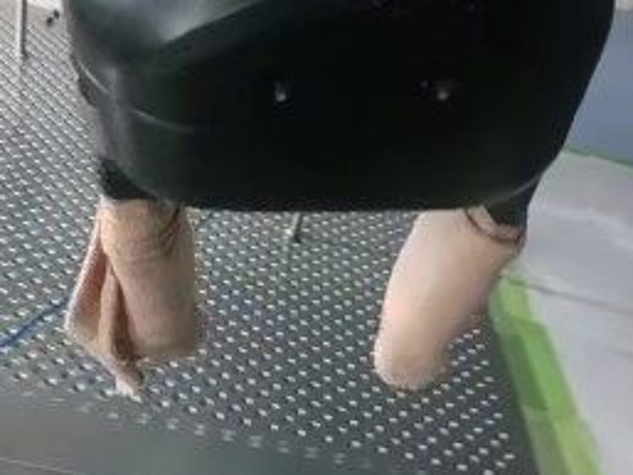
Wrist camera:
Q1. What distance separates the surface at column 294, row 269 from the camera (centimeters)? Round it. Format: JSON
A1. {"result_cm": 69}

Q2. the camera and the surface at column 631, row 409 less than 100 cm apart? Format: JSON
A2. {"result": true}

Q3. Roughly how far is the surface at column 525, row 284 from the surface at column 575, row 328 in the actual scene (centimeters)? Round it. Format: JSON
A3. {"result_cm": 7}

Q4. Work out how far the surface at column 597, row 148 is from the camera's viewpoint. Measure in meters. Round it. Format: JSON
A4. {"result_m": 1.13}

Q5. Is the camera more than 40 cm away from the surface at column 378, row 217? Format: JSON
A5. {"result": true}

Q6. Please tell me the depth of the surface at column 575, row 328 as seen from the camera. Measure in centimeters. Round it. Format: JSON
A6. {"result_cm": 74}

